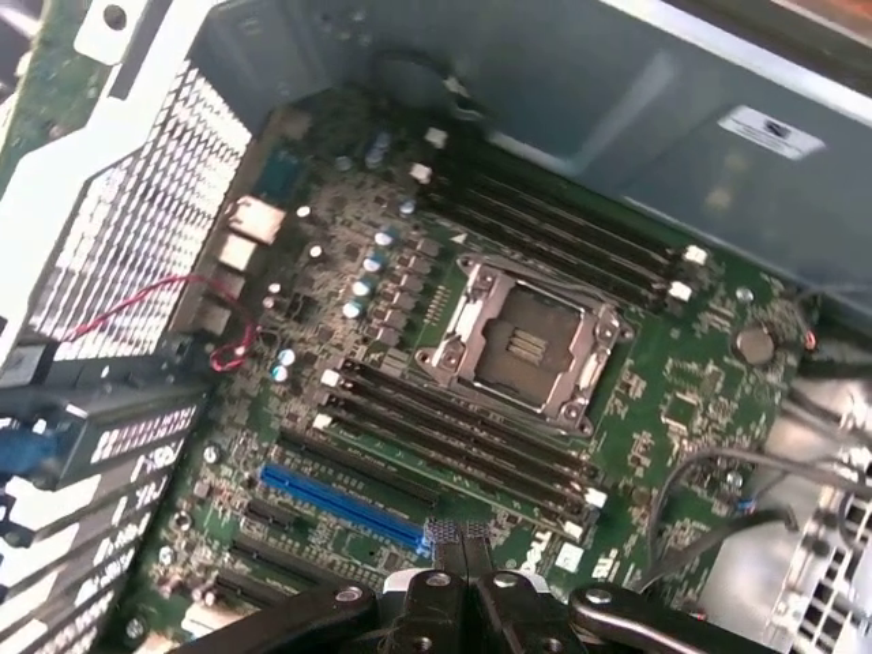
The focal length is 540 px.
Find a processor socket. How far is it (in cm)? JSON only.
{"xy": [527, 346], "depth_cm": 28.9}
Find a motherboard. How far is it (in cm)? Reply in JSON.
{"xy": [495, 348], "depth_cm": 28.7}
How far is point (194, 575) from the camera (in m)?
0.28
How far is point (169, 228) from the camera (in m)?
0.22
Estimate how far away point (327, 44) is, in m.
0.22
